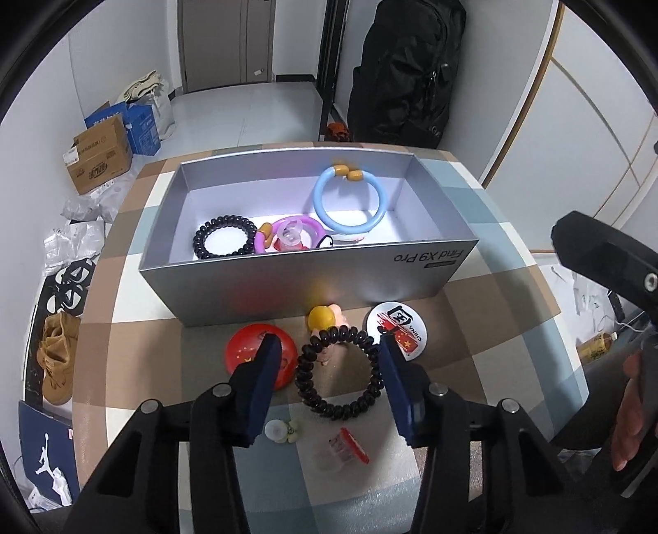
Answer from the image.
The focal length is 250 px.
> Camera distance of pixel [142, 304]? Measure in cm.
Approx. 14.8cm
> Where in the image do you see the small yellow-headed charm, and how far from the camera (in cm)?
[323, 318], 13.8cm
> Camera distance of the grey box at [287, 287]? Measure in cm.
Approx. 13.0cm
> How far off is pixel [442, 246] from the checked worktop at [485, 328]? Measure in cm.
Approx. 9.3cm
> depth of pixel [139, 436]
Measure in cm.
Approx. 4.7cm
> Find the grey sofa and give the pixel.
I don't see a grey sofa.
